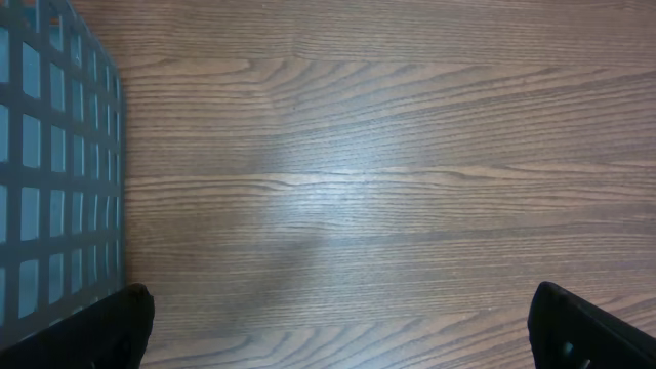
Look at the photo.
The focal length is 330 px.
Input: How far apart, point to point, are the point at (72, 131) and the point at (393, 168)?
(A) 57.3 cm
(B) 28.2 cm
Output: B
Input: How far does the camera sit from the point at (570, 85)?
(A) 90.4 cm
(B) 60.7 cm
(C) 40.7 cm
(D) 27.3 cm
Output: C
Input: closer to camera: the point at (72, 131) or the point at (327, 218)?
(A) the point at (327, 218)
(B) the point at (72, 131)
Output: B
Input: Figure out whether the point at (101, 260) or the point at (393, 168) is nearer the camera.
(A) the point at (101, 260)
(B) the point at (393, 168)
Output: A
Input: Give an estimate of the distance between the point at (288, 44) and the point at (540, 212).
(A) 53.4 cm
(B) 14.7 cm
(C) 22.6 cm
(D) 34.7 cm
Output: D
Input: Is the camera more than 70 cm away from the point at (288, 44)?
(A) No
(B) Yes
Output: A
Input: Can you tell how far the point at (540, 212) is from the camera?
(A) 75.8 cm
(B) 38.9 cm
(C) 147.4 cm
(D) 20.0 cm
Output: B
Input: Please compute the straight-line distance between the point at (327, 218) and the point at (101, 260).
(A) 20.2 cm
(B) 32.1 cm
Output: A
